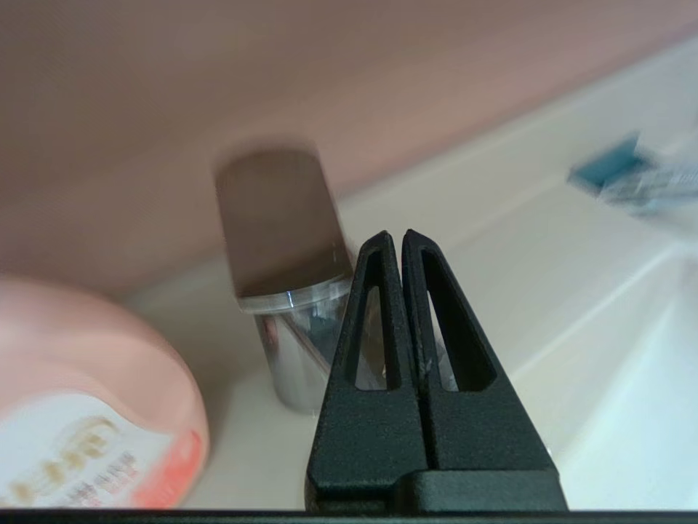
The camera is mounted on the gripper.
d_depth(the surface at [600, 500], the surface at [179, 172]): 3.7 inches
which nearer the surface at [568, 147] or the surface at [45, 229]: the surface at [45, 229]
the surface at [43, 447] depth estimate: 7.3 inches
